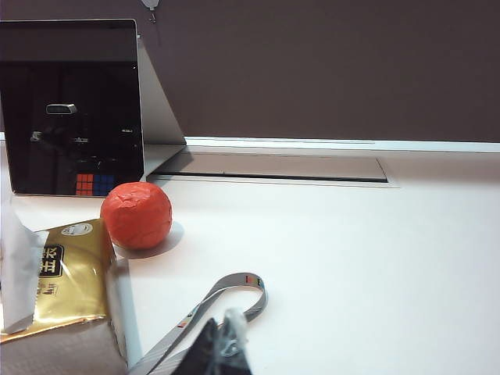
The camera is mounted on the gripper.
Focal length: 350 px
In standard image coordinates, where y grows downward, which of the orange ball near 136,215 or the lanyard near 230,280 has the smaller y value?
The orange ball

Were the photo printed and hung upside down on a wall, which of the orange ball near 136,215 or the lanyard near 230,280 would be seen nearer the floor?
The orange ball

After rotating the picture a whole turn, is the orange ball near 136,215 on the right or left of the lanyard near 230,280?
Left

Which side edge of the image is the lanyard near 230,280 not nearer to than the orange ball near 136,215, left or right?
Left

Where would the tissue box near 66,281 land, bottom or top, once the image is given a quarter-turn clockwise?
Top

